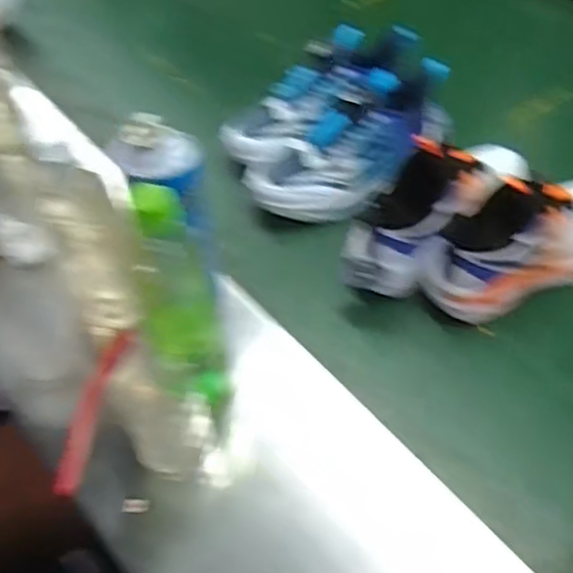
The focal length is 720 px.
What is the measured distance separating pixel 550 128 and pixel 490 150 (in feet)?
0.648

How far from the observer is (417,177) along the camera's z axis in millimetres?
743

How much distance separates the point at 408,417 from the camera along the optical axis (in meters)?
0.676

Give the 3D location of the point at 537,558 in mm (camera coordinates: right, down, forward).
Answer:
(210, 228, 556)

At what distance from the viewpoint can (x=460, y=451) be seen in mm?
649

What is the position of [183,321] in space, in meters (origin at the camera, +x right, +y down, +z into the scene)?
(-0.082, 0.031, 0.611)

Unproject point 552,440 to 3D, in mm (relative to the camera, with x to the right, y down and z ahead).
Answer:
(253, 146, 644)

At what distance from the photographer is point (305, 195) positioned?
2.753ft

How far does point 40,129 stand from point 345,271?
0.396 metres

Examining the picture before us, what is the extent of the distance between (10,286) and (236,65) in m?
0.618

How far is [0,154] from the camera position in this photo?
2.943ft

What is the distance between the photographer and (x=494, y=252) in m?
0.696

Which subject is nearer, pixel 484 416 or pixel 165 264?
pixel 165 264

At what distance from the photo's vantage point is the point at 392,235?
0.723 metres

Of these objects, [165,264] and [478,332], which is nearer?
[165,264]

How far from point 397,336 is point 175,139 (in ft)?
0.976

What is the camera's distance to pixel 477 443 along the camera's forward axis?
0.656m

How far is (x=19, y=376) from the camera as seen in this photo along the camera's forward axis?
682 mm

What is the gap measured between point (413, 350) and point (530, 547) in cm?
24.3

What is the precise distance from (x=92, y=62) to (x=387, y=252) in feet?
2.082
